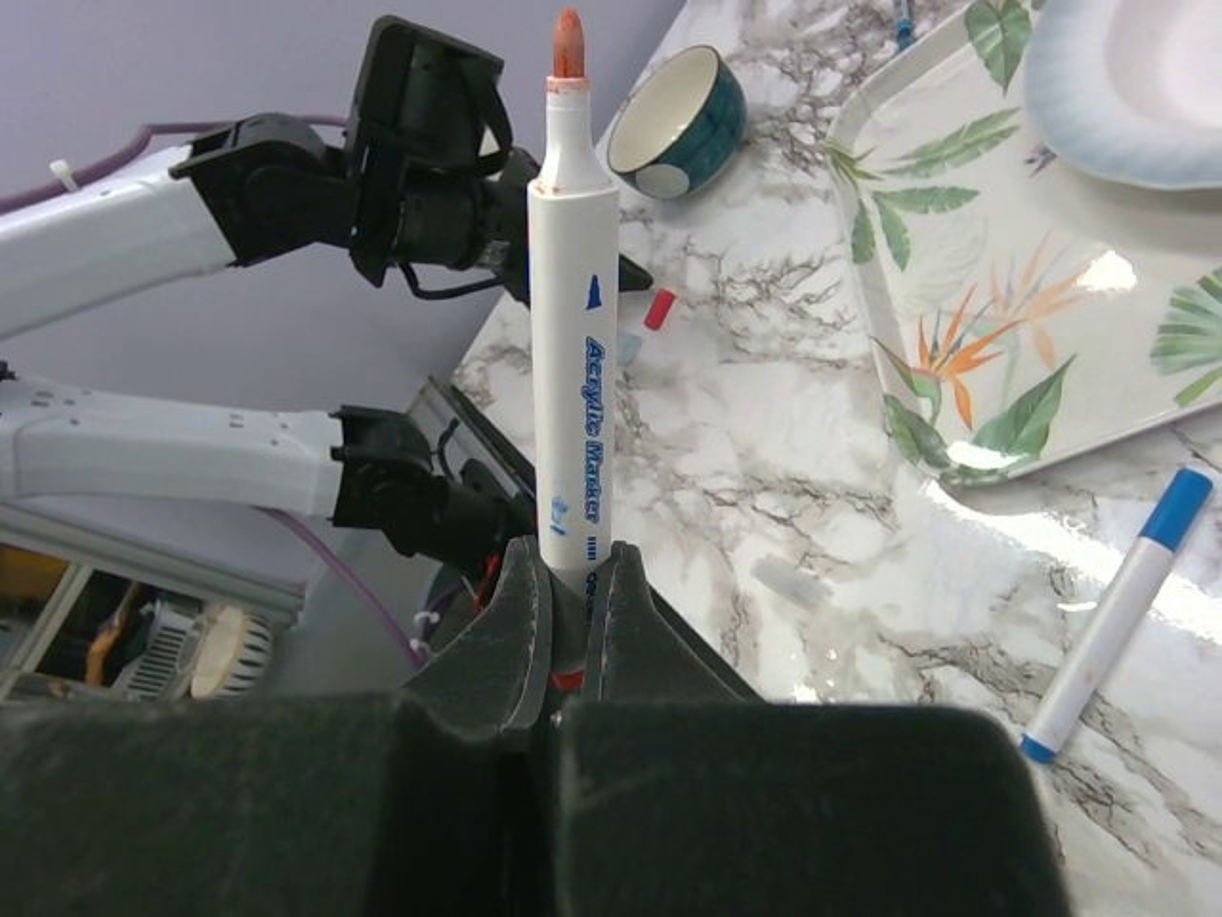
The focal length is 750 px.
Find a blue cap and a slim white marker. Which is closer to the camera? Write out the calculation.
Blue cap: pixel (1173, 516), depth ≈ 27.3 cm
Slim white marker: pixel (569, 199), depth ≈ 9.7 cm
Comparison: 9.7 < 27.3
Closer to the camera: slim white marker
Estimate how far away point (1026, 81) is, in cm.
34.9
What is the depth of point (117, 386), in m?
0.695
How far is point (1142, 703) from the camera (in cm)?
26.4
